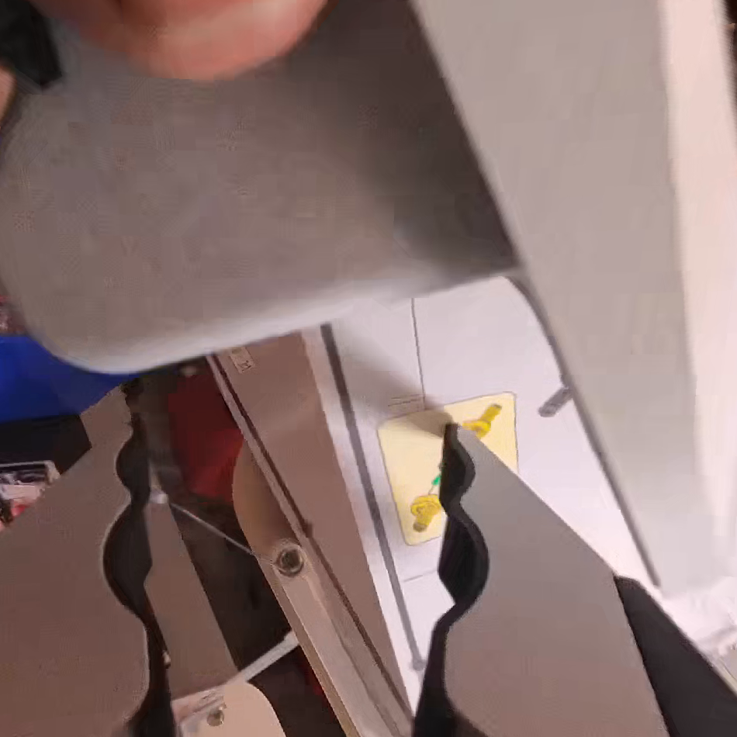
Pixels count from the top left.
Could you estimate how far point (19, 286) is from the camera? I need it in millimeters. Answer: Around 59 millimeters.
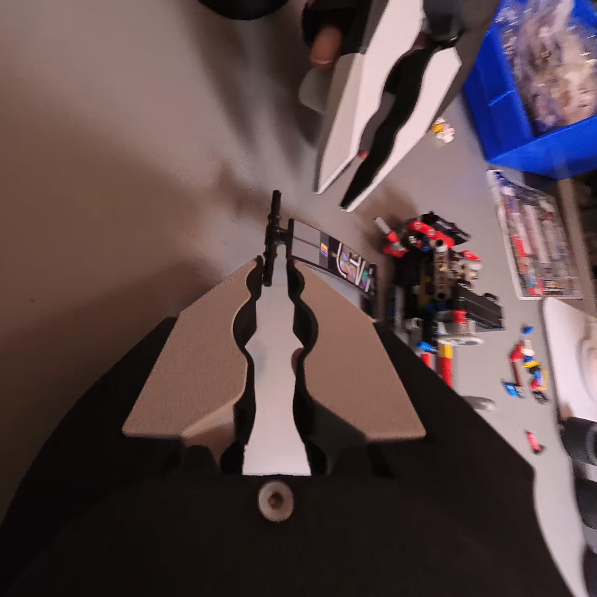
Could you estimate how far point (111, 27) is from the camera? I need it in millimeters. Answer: Around 152 millimeters.
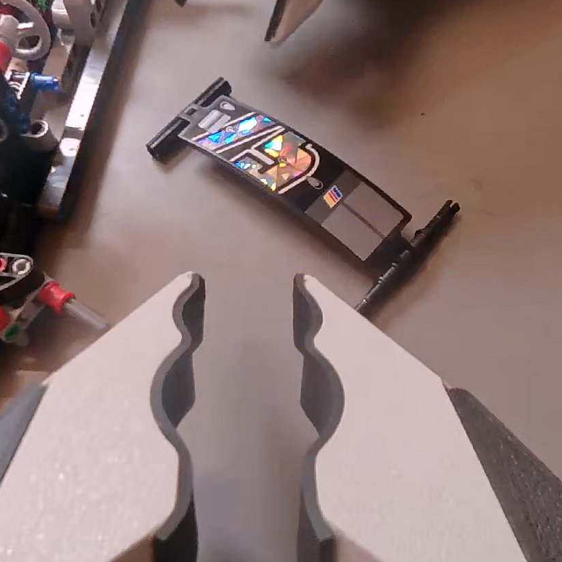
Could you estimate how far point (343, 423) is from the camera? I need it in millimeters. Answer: Around 86 millimeters.
